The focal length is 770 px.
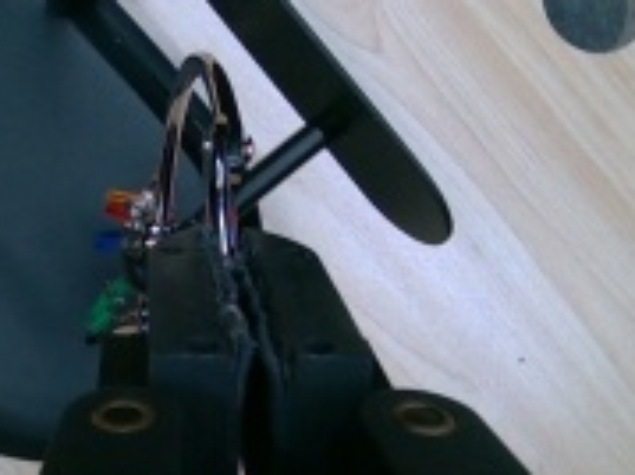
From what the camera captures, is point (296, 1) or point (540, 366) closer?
point (296, 1)

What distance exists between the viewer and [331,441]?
0.267 feet

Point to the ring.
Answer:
(214,154)

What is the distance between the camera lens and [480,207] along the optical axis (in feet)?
1.138

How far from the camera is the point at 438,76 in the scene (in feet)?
1.126

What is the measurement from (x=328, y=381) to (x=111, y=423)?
2.3cm

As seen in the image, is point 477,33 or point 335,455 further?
point 477,33

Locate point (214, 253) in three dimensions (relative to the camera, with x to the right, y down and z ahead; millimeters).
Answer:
(-15, 2, 110)

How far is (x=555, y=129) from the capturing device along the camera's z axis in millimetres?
357

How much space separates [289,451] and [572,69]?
0.314 m

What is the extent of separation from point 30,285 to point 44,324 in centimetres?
1.7

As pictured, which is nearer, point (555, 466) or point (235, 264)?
point (235, 264)

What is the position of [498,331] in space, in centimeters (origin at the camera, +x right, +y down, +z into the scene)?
(7.4, 4.0, 34.7)

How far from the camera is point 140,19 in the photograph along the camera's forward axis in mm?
309

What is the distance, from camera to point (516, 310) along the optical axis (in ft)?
1.148

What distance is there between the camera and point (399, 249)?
33.6 cm

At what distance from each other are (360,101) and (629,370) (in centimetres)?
28.6

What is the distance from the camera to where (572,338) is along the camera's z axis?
357mm
